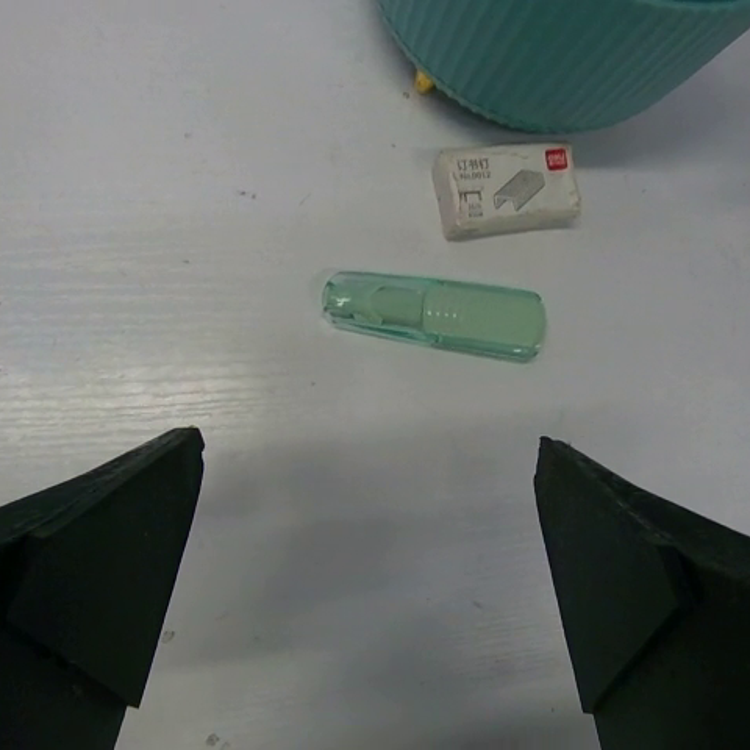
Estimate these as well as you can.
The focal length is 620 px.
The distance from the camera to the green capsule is 22.6 centimeters.
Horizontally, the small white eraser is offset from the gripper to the right.
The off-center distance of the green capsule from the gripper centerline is 2.1 centimeters to the right.
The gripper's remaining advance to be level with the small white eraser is 12.3 centimeters.
